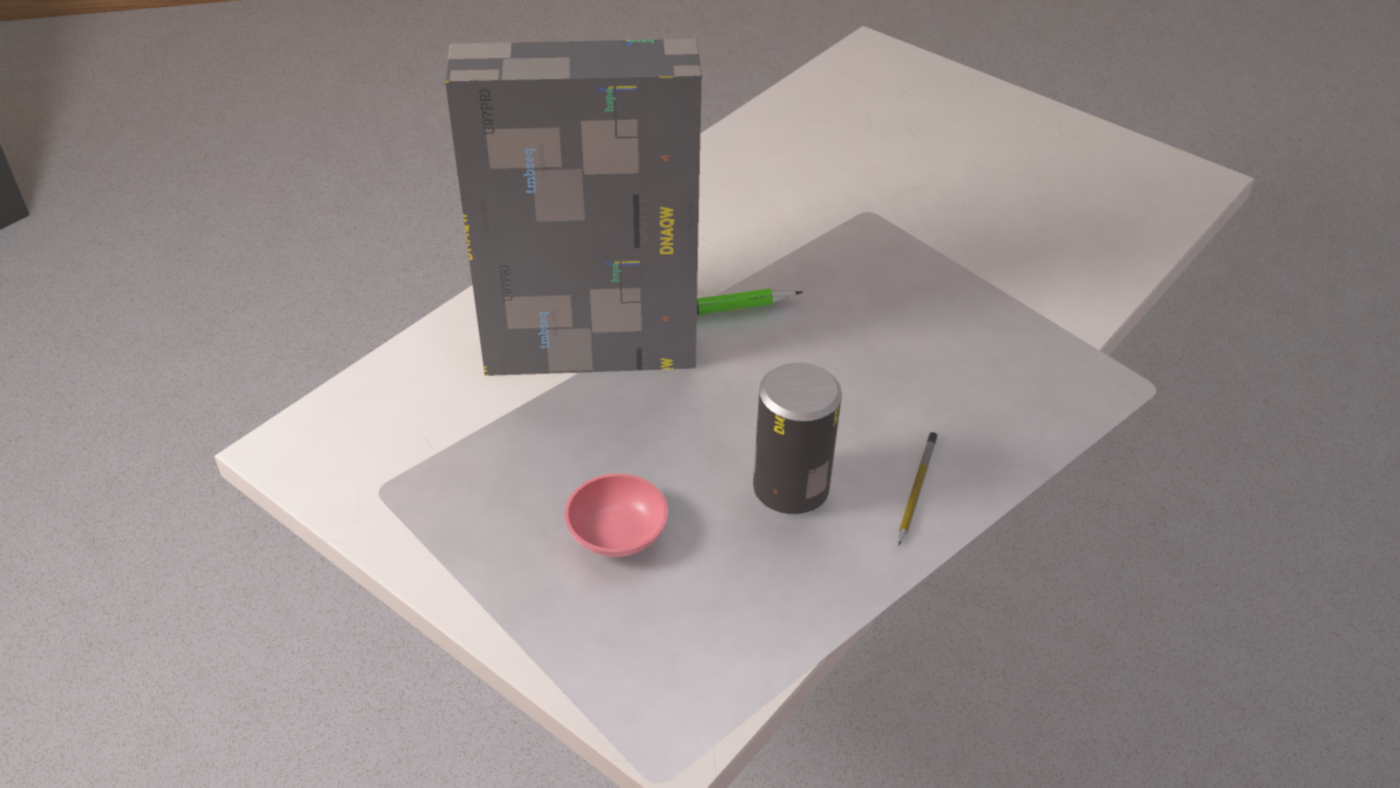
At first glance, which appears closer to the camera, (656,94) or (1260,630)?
(656,94)

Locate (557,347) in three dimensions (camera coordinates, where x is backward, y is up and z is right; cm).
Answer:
(-120.2, 4.3, -13.1)

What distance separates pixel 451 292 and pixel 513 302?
1268mm

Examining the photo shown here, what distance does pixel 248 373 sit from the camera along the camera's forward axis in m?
2.228

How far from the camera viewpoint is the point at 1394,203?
264.5 cm

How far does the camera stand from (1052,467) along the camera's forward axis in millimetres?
1150

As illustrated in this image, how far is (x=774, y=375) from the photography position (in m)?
1.051

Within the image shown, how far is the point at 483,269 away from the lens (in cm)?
113.3

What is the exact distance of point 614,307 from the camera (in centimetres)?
117.3

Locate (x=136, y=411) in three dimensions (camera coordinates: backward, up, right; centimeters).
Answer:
(-215.8, -2.9, -93.2)

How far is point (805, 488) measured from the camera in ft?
3.536

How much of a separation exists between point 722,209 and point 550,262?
1.097 feet

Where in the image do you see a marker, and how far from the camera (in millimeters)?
(742, 300), 1286 millimeters

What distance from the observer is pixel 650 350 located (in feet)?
3.979

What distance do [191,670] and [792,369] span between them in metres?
1.147

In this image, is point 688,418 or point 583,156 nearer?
point 583,156

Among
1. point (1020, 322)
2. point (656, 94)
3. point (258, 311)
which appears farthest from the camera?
point (258, 311)

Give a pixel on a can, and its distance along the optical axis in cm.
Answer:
[796, 437], 103.4 cm

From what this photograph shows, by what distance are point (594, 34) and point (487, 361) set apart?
2.044m
